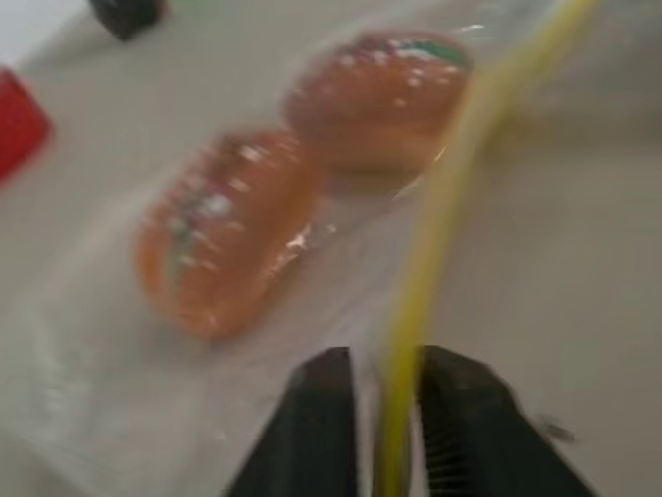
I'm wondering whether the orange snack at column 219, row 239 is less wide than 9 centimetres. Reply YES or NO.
YES
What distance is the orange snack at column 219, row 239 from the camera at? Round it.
19 centimetres
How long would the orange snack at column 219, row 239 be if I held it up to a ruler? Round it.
7 centimetres
